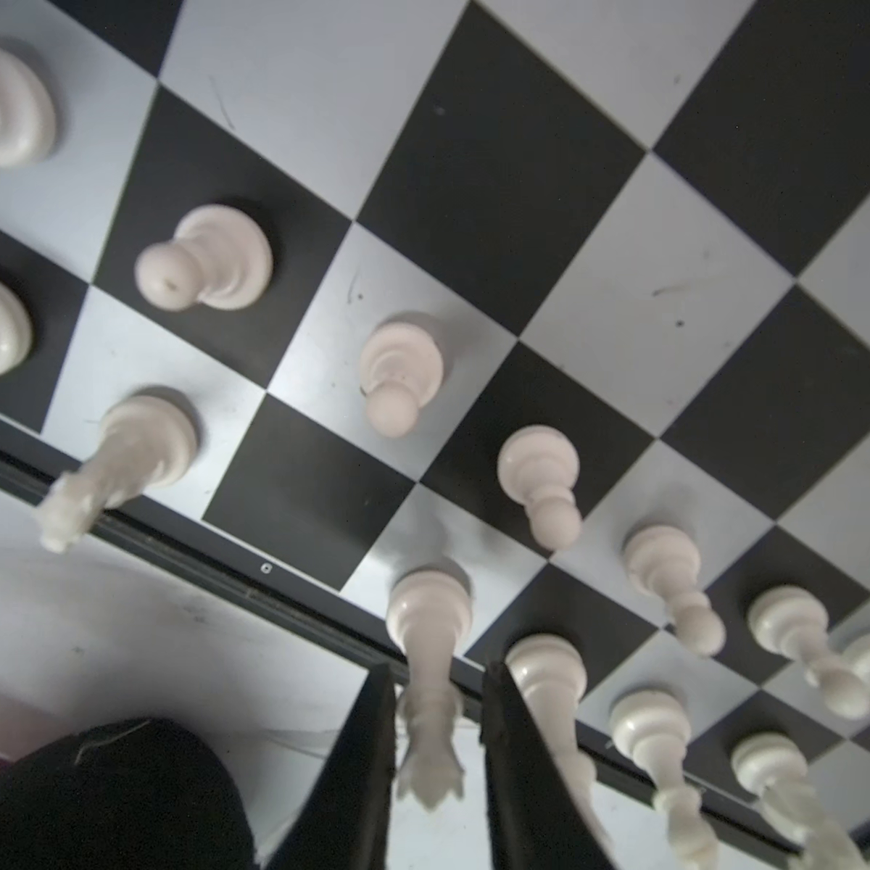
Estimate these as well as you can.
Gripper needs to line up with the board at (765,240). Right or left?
right
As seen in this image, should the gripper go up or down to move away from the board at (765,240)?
down
